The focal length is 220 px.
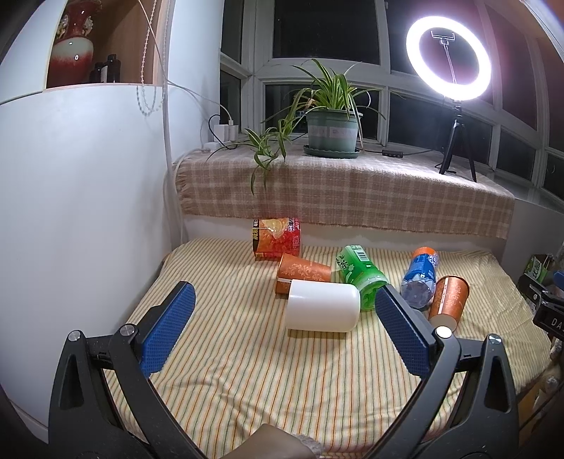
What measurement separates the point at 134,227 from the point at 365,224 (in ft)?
1.67

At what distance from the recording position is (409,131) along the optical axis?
102.0 cm

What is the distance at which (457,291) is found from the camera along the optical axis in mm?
262

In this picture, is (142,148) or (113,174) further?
(142,148)

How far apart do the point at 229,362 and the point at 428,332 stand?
10.63 inches

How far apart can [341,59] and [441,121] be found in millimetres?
707

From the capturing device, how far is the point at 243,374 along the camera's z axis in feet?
0.76

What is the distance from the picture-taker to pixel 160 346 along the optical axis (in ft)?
0.21

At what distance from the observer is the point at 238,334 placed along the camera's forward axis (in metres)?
0.29

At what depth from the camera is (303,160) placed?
1.477ft

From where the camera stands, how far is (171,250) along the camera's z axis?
518mm

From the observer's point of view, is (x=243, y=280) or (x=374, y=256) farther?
(x=374, y=256)

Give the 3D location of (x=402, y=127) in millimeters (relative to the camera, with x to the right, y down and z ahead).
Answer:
(693, -562, 1020)

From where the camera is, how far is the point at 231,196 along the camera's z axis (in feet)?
1.60

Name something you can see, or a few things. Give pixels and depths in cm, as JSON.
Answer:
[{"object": "orange patterned paper cup", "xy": [301, 274], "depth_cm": 34.3}, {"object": "yellow striped cloth", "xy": [246, 371], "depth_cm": 23.6}, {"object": "blue bottle", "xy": [421, 277], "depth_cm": 30.7}, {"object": "sill", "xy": [352, 191], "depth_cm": 44.1}, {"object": "plain white cylindrical cup", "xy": [322, 305], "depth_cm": 27.5}, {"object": "red snack canister", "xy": [276, 240], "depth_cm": 43.2}]

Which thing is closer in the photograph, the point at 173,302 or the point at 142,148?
the point at 173,302

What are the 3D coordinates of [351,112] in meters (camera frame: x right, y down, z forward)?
(0.170, -0.279, 0.464)

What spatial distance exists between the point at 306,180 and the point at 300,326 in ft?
0.95
